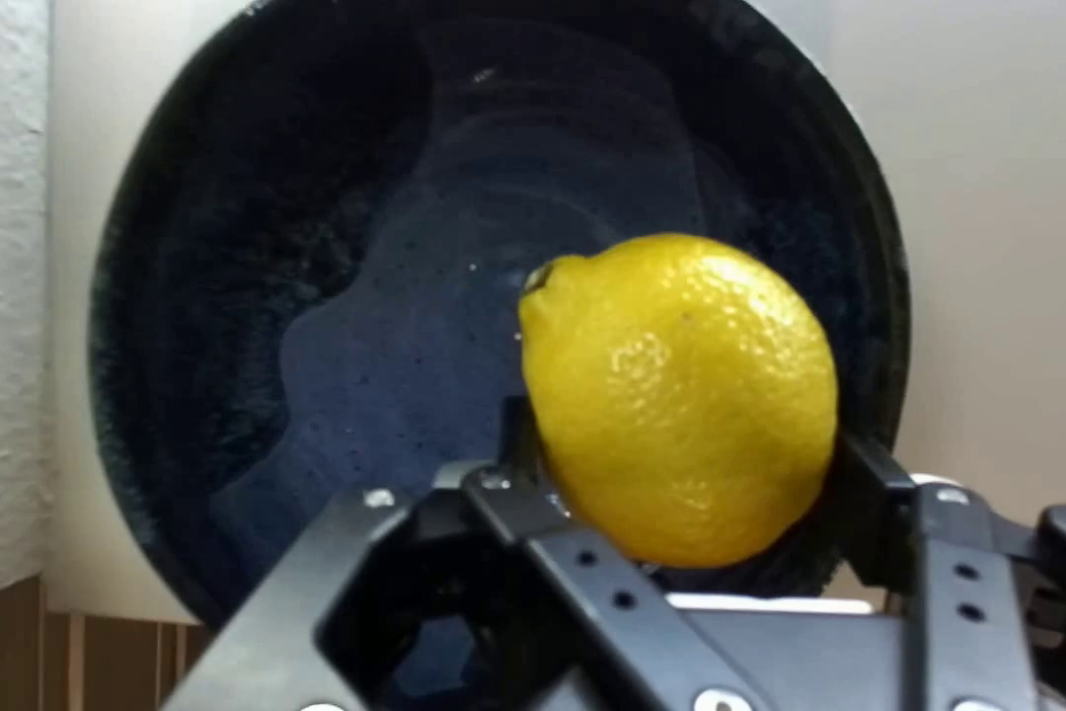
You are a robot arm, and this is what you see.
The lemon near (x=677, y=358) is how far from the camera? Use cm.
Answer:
13.8
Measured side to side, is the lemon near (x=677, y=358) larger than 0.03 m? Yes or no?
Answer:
yes
